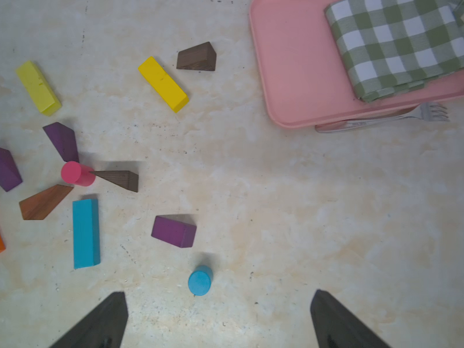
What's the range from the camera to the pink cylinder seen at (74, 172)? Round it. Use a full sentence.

The distance between the lens and the pink cylinder seen at (74, 172) is 0.27 m.

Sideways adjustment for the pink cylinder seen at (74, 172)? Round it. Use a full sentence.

Compared with the fingertips, the pink cylinder seen at (74, 172) sits off to the side by 0.21 m to the left.

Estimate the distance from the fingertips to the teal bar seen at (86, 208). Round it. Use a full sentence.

The Euclidean distance from the gripper fingertips to the teal bar seen at (86, 208) is 0.27 m.

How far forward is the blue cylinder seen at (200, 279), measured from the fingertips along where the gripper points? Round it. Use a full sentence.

The axial distance from the jaws to the blue cylinder seen at (200, 279) is 0.11 m.

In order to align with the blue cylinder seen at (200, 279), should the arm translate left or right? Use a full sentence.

Horizontally, the blue cylinder seen at (200, 279) is offset from the gripper to the left.

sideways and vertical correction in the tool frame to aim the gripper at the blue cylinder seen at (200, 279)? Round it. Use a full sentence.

The in-plane displacement from the gripper axis to the blue cylinder seen at (200, 279) amounts to 0.03 m to the left and 0.12 m down.

